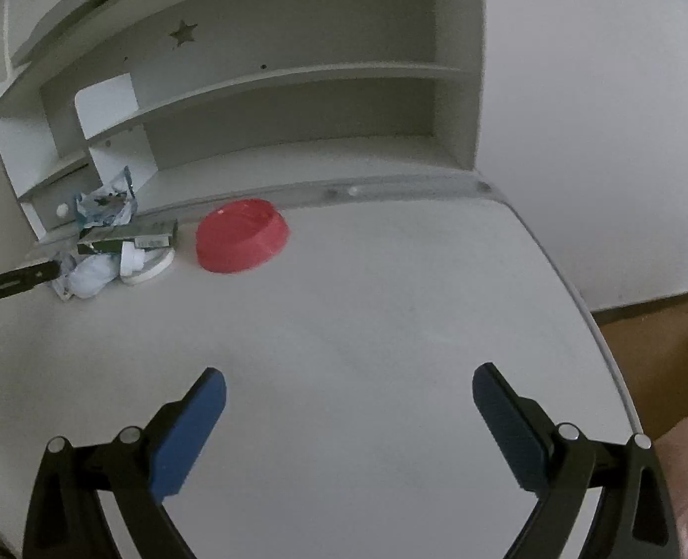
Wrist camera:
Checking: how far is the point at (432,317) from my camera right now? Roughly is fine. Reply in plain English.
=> The z-distance from the camera to the point at (432,317) is 20 cm.
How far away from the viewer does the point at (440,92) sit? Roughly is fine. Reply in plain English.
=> The scene depth at the point at (440,92) is 37 cm.
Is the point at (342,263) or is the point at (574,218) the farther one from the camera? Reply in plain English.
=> Comparing how far the point at (342,263) and the point at (574,218) are from the camera, the farther is the point at (574,218).
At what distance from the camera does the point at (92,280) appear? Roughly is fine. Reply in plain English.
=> The z-distance from the camera to the point at (92,280) is 21 cm.
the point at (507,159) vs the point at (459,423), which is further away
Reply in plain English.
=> Between the point at (507,159) and the point at (459,423), the one lying at greater depth is the point at (507,159).
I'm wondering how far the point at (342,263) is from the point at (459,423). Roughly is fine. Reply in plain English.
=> The estimated distance from the point at (342,263) to the point at (459,423) is 15 cm.
